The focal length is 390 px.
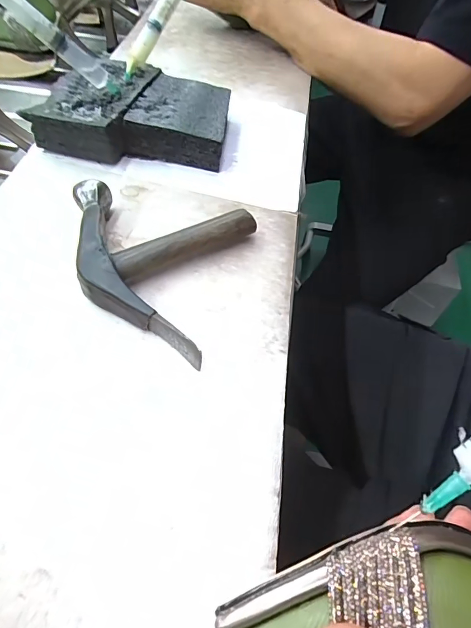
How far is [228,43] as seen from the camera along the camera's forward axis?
530 mm

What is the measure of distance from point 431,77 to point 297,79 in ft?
0.502

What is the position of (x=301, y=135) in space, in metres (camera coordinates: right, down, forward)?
(0.079, -0.212, 0.460)

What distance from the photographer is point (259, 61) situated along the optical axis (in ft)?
1.651

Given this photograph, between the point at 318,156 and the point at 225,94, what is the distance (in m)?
0.565

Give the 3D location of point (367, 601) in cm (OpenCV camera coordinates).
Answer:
(4.3, 9.3, 12.6)

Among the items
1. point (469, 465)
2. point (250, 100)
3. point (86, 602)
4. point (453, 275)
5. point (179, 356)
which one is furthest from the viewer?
point (453, 275)

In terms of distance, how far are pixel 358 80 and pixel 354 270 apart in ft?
1.461

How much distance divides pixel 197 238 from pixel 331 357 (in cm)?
26.7

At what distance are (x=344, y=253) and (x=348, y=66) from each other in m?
0.414

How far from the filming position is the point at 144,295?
271mm

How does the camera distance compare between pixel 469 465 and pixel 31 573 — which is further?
pixel 31 573

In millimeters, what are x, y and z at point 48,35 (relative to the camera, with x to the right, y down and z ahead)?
(-153, -227, 317)

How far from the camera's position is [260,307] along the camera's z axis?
0.891 feet

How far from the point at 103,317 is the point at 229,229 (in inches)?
4.31

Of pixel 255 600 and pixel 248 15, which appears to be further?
pixel 248 15

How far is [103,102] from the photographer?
35.4cm

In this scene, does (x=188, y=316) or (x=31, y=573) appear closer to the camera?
(x=31, y=573)

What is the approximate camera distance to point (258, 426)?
0.226m

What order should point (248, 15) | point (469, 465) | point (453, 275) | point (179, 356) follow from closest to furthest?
point (469, 465) < point (179, 356) < point (248, 15) < point (453, 275)

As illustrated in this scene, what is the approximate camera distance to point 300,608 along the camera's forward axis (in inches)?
5.19

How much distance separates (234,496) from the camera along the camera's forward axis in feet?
0.674

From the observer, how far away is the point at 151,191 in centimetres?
33.6
